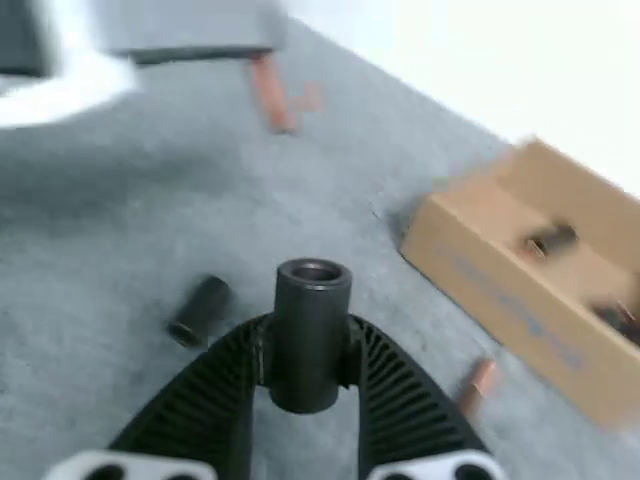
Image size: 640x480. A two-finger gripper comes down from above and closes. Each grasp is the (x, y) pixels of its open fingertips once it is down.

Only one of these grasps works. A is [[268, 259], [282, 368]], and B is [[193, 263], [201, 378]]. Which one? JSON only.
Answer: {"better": "B", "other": "misses"}

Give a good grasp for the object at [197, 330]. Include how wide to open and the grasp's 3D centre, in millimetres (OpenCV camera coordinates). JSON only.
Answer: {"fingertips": [[165, 299], [238, 328]], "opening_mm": 40, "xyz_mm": [-66, 37, 230]}

